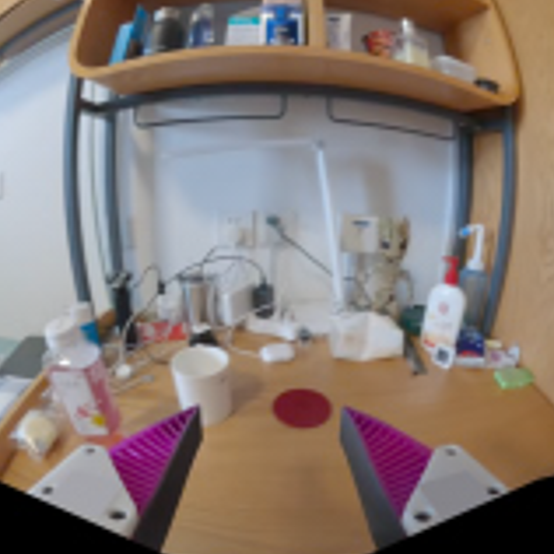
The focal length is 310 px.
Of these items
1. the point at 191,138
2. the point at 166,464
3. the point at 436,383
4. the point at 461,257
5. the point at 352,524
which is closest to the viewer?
the point at 166,464

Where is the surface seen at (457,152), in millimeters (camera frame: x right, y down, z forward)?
(453, -316, 623)

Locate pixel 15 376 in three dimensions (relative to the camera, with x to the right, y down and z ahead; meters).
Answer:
(-0.666, 0.247, 0.528)

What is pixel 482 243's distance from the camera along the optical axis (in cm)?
53.4

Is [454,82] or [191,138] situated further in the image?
[191,138]

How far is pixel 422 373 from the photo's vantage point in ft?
1.59

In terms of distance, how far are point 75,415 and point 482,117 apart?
0.88 m

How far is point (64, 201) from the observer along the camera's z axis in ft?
1.45

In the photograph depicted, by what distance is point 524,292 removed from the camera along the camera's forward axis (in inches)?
17.85

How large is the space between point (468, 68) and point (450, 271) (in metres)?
0.38

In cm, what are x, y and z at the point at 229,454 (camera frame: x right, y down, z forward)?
(-5.8, 21.9, 33.3)

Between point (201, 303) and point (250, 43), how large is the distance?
1.583 feet

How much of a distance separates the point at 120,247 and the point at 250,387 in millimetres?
453

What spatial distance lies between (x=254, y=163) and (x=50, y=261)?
625 mm

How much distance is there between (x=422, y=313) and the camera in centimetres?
63.6

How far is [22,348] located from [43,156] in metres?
0.56

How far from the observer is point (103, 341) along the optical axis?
21.70 inches

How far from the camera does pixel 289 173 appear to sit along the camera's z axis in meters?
0.65

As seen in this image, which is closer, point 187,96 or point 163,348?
point 187,96

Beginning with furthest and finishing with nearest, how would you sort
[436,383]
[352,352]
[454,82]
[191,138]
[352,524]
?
1. [191,138]
2. [352,352]
3. [436,383]
4. [454,82]
5. [352,524]

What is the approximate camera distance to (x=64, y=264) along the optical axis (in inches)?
27.60

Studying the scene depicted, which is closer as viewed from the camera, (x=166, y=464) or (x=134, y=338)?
(x=166, y=464)

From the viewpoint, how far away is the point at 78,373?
0.809ft
